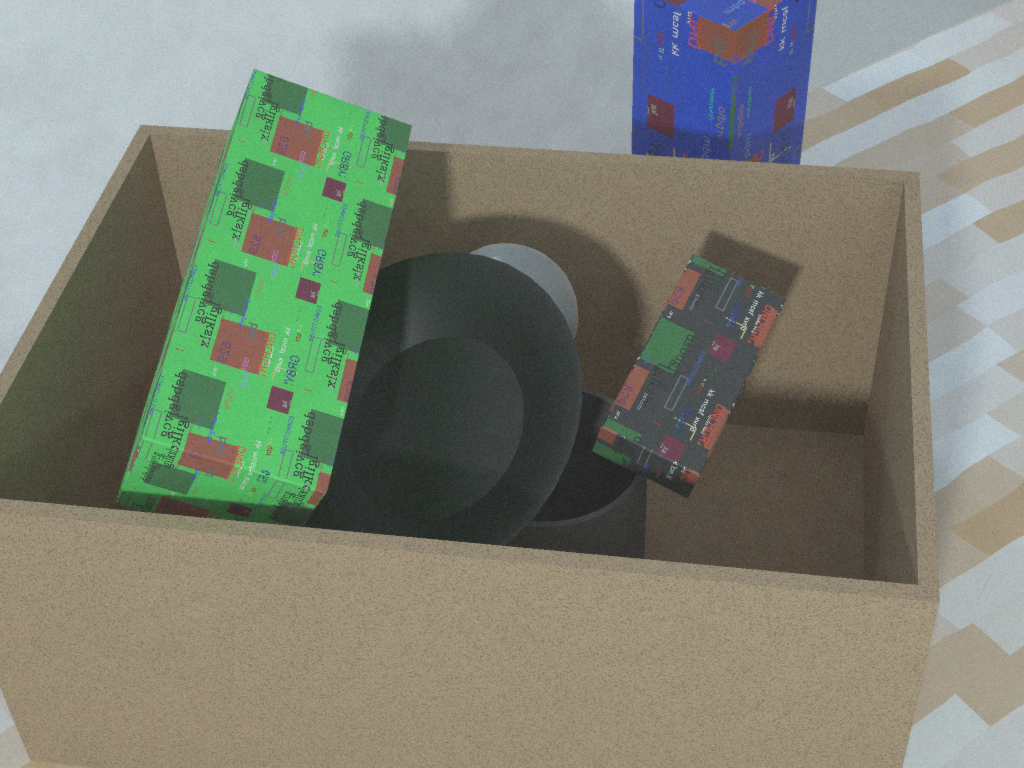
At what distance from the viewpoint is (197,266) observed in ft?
2.097

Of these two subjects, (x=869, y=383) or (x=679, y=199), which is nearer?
(x=679, y=199)

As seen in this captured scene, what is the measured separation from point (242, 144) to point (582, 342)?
248 millimetres

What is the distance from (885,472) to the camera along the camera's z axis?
28.83 inches

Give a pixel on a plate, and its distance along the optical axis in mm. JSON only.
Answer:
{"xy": [455, 405], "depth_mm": 706}

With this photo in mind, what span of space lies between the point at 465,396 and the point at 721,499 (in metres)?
0.193

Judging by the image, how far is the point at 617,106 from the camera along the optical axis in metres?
1.521

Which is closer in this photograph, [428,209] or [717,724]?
[717,724]

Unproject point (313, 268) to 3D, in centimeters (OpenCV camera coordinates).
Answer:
(-8.0, -4.7, 65.8)

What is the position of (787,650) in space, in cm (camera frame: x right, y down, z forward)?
(10.2, 9.9, 60.4)

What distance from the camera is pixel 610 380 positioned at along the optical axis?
871mm

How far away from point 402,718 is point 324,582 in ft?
0.283

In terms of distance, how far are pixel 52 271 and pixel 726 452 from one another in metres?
0.622

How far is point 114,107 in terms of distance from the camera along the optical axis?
1206 millimetres

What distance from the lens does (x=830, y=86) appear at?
1.123 metres

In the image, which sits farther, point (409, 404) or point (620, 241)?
point (620, 241)

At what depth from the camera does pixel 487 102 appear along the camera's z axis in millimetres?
1422

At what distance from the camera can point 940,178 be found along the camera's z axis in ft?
3.414
